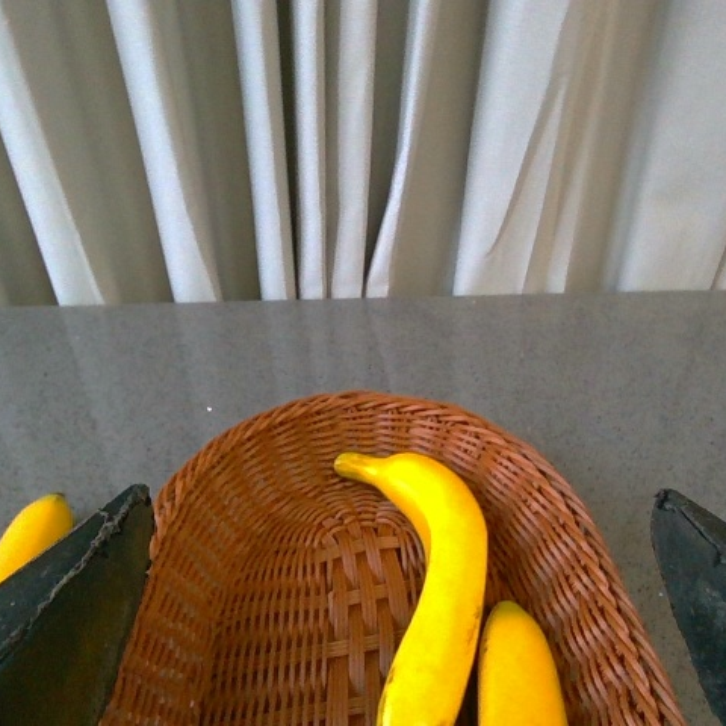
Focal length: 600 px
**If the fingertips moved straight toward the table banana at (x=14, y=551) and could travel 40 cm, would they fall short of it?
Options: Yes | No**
No

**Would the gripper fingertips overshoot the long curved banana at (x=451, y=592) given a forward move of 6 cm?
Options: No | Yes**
No

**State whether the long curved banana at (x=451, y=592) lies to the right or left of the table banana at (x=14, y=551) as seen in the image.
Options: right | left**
right

